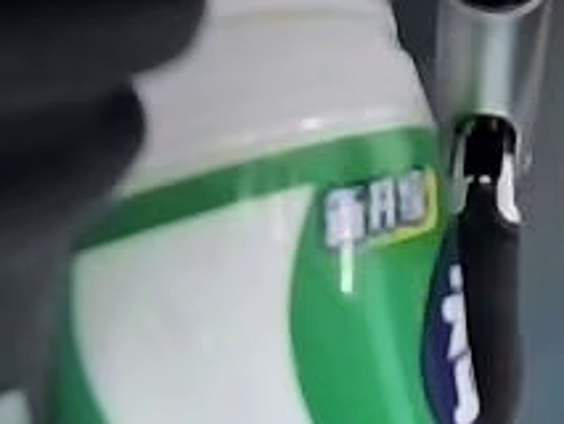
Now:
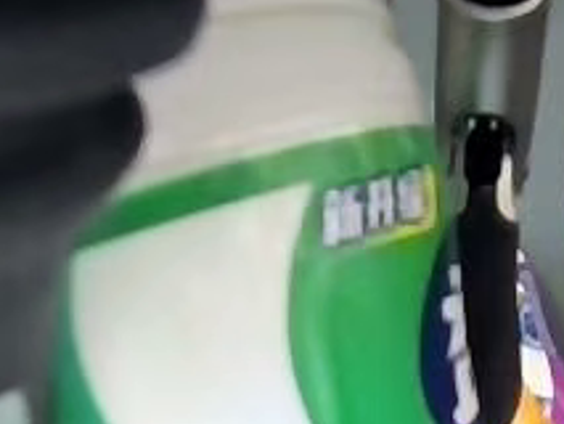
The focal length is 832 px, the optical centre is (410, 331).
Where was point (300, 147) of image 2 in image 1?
moved
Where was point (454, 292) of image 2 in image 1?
on the gripper
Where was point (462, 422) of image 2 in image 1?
on the gripper
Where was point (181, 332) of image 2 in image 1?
moved
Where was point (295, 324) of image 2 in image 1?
moved
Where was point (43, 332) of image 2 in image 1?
on the gripper
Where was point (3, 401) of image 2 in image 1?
on the gripper
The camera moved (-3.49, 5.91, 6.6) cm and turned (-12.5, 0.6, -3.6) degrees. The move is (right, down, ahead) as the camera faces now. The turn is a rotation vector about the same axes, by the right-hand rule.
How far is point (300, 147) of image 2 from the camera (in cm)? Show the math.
Match in image 1: it moved, so can't triangulate
Depth ~ 7.7 cm
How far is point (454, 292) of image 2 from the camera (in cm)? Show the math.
Match in image 1: it moves with the camera, so can't triangulate
Depth ~ 8.5 cm
